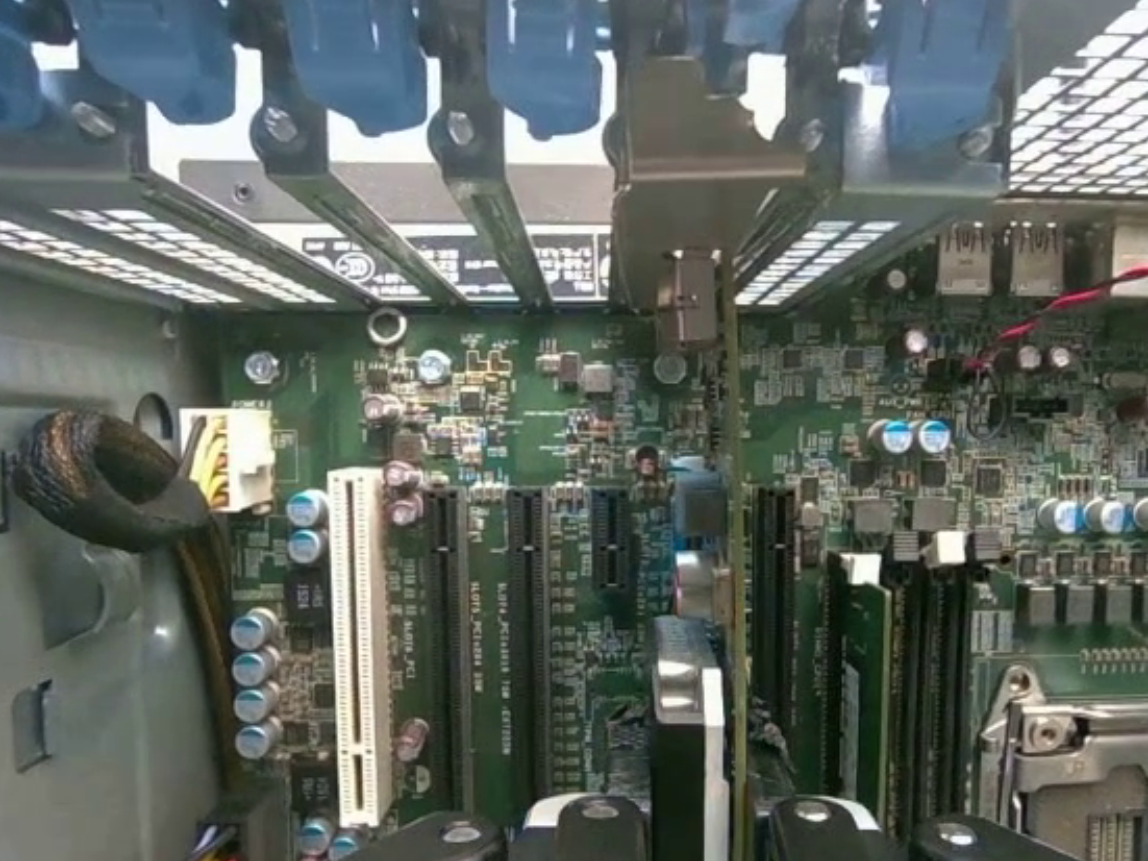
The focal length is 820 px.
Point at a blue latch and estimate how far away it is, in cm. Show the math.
Pixel: (548, 46)
Edge pixels: (488, 61), (599, 61)
Apparent size = 599 − 488 = 111 px
Physical size ≈ 1.2 cm
Distance from the camera = focal length × physical size ÷ apparent size = 820 × 1.2 ÷ 111 = 8.9 cm
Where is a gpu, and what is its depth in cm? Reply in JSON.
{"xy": [690, 755], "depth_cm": 12.1}
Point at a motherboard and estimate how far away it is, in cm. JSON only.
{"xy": [1028, 401], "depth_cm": 21.0}
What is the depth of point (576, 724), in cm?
21.2
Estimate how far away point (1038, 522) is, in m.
0.214
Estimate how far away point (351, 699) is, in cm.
19.6
